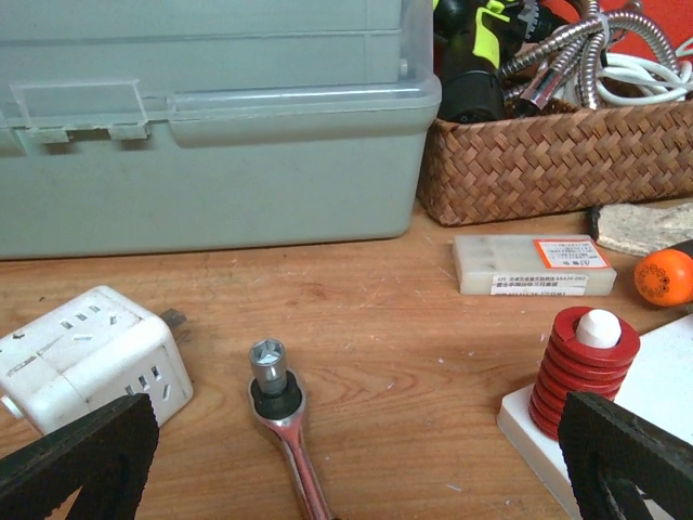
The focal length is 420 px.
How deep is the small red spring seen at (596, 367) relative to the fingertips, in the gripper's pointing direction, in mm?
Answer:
49
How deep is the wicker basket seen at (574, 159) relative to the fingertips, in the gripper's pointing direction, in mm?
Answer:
255
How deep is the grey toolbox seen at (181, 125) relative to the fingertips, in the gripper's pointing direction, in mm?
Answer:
191
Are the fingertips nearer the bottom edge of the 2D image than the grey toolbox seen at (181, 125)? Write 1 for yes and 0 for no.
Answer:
1
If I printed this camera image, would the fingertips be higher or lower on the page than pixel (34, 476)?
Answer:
higher
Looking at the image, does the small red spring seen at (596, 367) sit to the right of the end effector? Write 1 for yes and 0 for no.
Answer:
1
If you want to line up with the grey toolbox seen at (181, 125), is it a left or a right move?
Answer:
left
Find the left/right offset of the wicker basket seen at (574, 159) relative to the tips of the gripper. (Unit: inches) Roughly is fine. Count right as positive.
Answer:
7
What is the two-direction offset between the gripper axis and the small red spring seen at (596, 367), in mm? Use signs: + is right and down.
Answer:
(86, 27)
